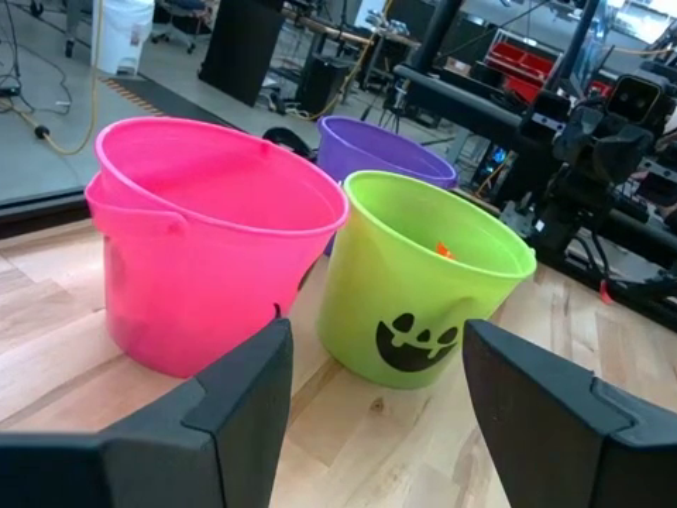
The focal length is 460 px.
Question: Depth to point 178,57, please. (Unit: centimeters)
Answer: Approximately 492.6 centimeters

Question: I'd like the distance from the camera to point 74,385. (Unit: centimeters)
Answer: Approximately 24.1 centimeters

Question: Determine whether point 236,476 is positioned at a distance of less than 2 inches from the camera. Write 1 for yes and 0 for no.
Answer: 0

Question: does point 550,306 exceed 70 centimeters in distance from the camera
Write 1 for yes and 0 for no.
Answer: 0

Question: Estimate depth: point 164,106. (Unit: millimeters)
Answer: Approximately 3440 millimeters

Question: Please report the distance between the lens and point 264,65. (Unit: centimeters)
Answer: Approximately 425.3 centimeters

